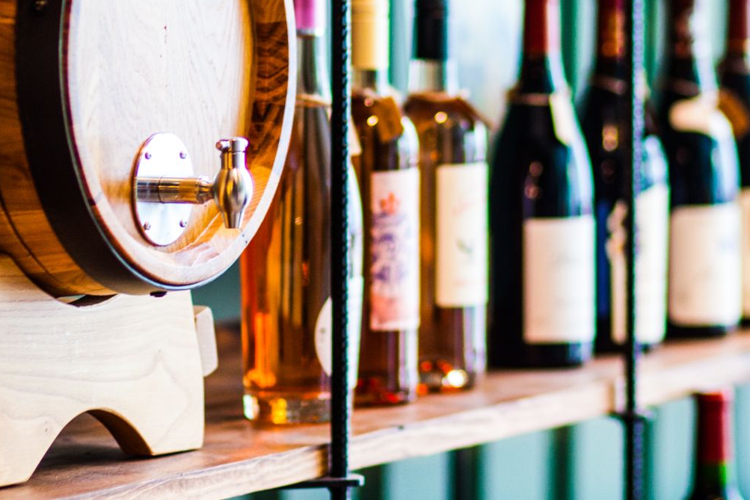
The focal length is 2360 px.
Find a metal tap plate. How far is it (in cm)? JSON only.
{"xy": [158, 167], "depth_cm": 138.3}
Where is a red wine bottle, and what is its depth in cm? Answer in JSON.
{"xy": [542, 208], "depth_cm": 181.0}
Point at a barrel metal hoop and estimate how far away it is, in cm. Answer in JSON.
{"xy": [48, 55], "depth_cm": 131.4}
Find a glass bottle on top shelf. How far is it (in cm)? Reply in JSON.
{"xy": [300, 239], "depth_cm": 155.8}
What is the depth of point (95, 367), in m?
1.425
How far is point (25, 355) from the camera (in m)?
1.379
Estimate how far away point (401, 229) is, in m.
1.620
